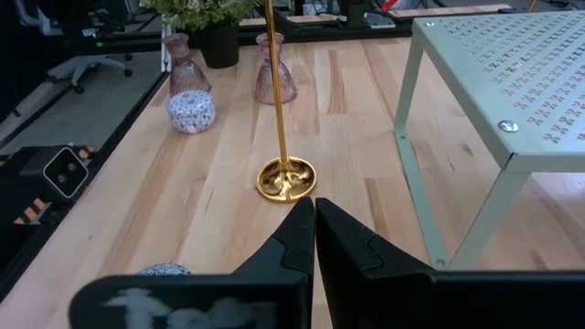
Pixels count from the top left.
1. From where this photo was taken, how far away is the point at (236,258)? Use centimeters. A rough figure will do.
about 26 centimeters
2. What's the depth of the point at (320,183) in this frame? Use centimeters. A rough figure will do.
about 32 centimeters
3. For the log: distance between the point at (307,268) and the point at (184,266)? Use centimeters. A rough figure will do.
about 23 centimeters
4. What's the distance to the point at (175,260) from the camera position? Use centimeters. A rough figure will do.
about 27 centimeters
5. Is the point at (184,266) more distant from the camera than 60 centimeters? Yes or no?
no
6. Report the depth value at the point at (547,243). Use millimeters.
about 253 millimeters
